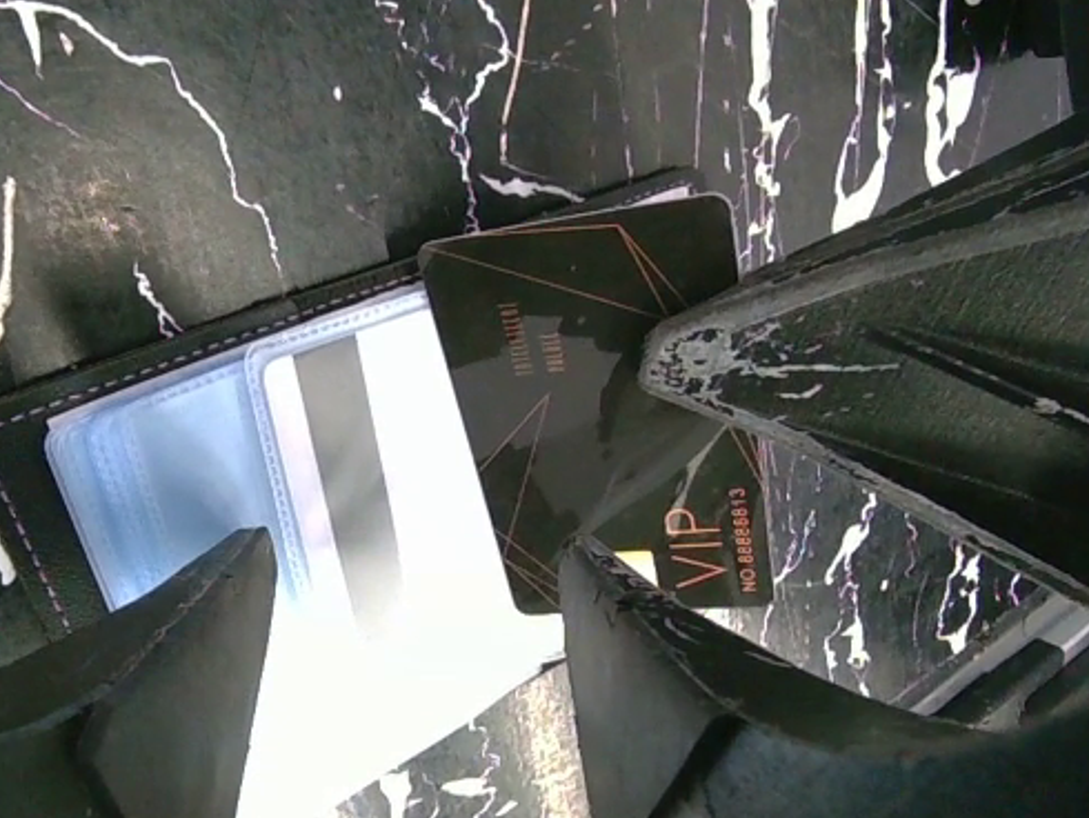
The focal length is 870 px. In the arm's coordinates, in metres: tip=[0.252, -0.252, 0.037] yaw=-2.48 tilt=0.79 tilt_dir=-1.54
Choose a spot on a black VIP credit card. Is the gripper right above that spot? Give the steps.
Black VIP credit card: at (545, 307)
Going straight down, the gripper lands at: (362, 518)
Error right in the picture ≈ 0.028 m
Error up in the picture ≈ 0.041 m
Picture right, in the arm's axes = (cos(yaw), sin(yaw)) = (cos(-2.48), sin(-2.48)) = (-0.789, -0.614)
Picture up, in the arm's axes = (-sin(yaw), cos(yaw)) = (0.614, -0.789)
Move = error right × picture right + error up × picture up = 0.028 × (-0.789, -0.614) + 0.041 × (0.614, -0.789) = (0.003, -0.050) m
Target = tip + move = (0.252, -0.252) + (0.003, -0.050) = (0.255, -0.302) m
Distance to move = √(0.003² + (-0.050)²) = 0.050 m
Lined up (within 0.02 m)? 0.050 ≥ 0.02, so no
